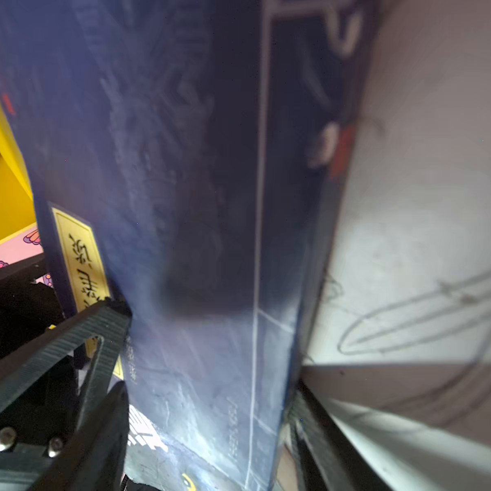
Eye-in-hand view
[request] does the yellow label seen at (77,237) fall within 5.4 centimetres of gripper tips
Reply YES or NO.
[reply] NO
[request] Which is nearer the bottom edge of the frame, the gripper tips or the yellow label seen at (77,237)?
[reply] the gripper tips
